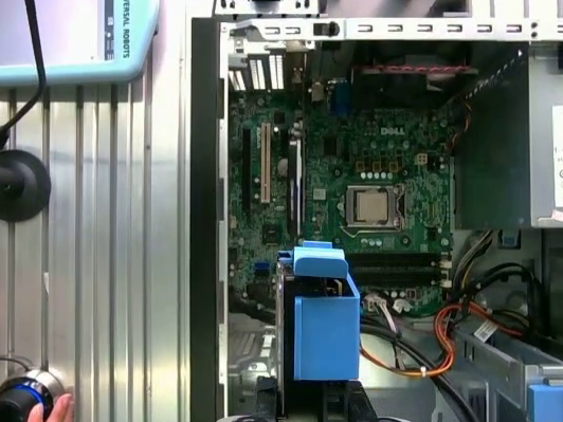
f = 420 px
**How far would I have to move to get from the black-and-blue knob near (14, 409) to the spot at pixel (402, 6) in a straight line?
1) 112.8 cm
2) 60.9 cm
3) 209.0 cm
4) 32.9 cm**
2) 60.9 cm

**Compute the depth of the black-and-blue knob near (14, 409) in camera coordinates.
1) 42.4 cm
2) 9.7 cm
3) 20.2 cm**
1) 42.4 cm

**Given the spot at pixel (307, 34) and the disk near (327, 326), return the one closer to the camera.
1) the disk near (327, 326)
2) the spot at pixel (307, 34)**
1) the disk near (327, 326)

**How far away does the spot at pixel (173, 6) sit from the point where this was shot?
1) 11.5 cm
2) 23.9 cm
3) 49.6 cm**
3) 49.6 cm

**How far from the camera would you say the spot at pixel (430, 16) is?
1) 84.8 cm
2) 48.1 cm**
2) 48.1 cm

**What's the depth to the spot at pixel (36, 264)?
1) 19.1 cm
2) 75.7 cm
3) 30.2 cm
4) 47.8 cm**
4) 47.8 cm

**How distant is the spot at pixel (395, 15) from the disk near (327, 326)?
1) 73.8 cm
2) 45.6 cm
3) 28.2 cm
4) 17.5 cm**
2) 45.6 cm

